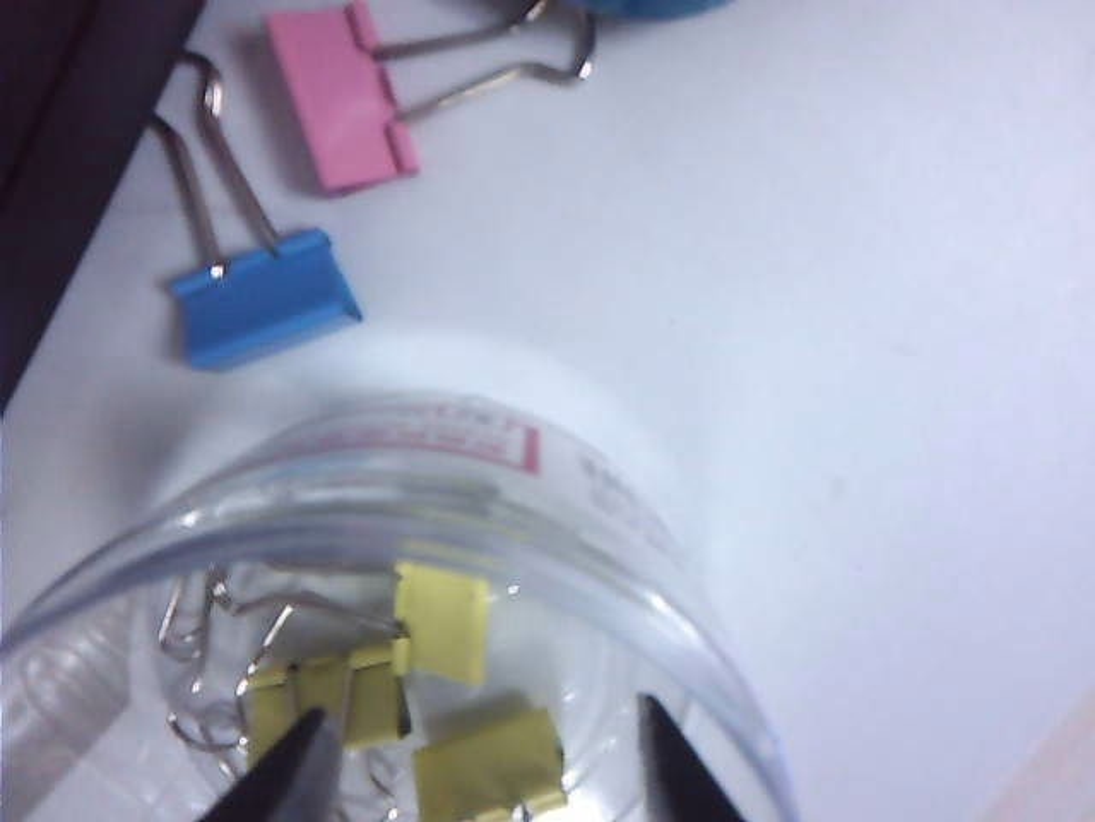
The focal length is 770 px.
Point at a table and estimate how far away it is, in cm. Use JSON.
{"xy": [856, 345], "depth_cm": 12.8}
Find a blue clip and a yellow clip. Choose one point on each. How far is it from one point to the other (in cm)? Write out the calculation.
Blue clip: pixel (267, 300), depth ≈ 11.9 cm
Yellow clip: pixel (491, 766), depth ≈ 13.5 cm
Gap across the image ≈ 8.5 cm
Depth gap = 13.5 − 11.9 = 1.6 cm
Distance = √(gap across the image² + depth gap²) = √(8.5² + 1.6²) = 8.6 cm
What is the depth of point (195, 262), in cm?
12.3
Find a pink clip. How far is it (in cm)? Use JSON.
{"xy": [351, 98], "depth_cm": 11.4}
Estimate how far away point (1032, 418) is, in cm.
13.3
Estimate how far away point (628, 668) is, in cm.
13.8
